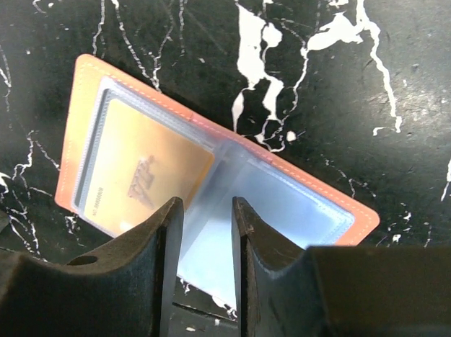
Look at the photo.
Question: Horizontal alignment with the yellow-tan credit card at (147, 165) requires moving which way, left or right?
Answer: Left!

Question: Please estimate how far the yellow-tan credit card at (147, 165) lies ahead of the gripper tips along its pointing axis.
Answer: 2.4 centimetres in the pointing direction.

